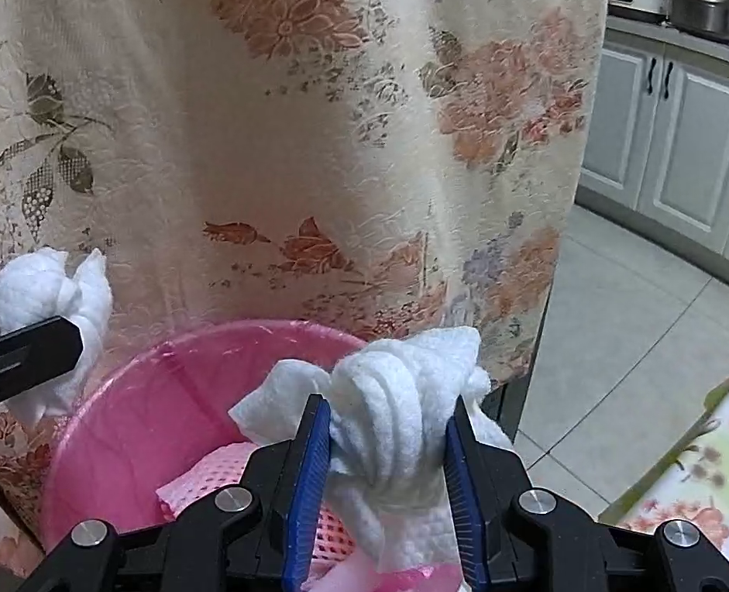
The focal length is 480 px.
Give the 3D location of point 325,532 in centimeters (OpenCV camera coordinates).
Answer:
(-2.8, 16.3, 30.1)

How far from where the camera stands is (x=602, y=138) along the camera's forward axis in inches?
60.78

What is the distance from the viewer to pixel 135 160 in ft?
0.79

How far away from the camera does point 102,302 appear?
14.3 centimetres

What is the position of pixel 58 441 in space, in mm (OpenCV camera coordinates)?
(-190, 89, 241)

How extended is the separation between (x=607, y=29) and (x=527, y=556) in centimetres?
176.9

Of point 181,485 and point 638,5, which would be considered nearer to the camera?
point 181,485

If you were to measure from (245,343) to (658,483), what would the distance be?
1.013ft

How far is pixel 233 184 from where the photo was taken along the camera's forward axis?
0.903ft

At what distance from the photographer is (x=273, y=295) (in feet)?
1.07

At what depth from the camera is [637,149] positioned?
143.5 cm

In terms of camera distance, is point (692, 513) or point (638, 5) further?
point (638, 5)

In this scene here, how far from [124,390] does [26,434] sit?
0.08 metres

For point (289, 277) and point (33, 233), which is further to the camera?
point (289, 277)

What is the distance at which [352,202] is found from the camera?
28.3cm

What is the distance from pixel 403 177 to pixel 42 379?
0.24 meters

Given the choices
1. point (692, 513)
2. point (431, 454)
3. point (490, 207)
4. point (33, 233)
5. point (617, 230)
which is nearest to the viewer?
point (431, 454)

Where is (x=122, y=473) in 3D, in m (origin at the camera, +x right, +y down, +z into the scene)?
(-0.172, 0.124, 0.290)

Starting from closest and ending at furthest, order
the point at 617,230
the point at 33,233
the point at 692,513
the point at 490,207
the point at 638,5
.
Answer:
1. the point at 33,233
2. the point at 692,513
3. the point at 490,207
4. the point at 638,5
5. the point at 617,230

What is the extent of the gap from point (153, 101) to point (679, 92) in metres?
1.59

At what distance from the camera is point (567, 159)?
451mm

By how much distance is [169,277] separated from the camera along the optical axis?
0.29 meters

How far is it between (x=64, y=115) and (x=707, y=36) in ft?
5.73
